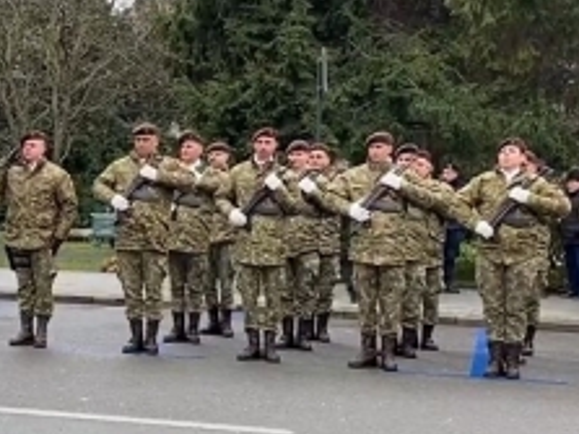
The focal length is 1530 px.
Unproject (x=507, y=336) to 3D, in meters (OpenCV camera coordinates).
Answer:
(1.80, 1.00, 13.02)

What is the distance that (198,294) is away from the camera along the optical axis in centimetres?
1467

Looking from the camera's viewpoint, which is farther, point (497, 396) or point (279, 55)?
point (279, 55)

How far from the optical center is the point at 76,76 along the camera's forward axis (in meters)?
38.2

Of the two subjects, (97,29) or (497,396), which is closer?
(497,396)

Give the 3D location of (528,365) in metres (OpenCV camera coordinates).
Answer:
(2.10, 1.32, 13.90)

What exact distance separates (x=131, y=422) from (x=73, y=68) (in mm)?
28964

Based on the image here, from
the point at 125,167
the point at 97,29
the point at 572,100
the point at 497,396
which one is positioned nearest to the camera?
the point at 497,396

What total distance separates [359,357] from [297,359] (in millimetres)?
609

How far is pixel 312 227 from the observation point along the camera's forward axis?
48.0 feet

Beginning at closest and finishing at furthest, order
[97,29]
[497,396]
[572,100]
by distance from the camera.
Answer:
[497,396] < [572,100] < [97,29]

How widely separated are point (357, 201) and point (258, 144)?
1.08 m

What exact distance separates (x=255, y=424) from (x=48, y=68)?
2911cm

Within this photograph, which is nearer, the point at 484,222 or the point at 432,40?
the point at 484,222

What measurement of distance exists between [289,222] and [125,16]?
27.8 metres

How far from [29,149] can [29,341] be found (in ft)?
6.16

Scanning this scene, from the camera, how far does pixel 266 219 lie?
1360 cm

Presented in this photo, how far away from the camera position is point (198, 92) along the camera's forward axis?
2734 centimetres

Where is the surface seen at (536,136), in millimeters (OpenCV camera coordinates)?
(3578, -1174, 23001)

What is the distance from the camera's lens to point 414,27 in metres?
27.3

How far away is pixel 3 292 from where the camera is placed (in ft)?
62.7

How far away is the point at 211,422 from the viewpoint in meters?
9.62

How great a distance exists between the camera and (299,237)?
46.5 ft
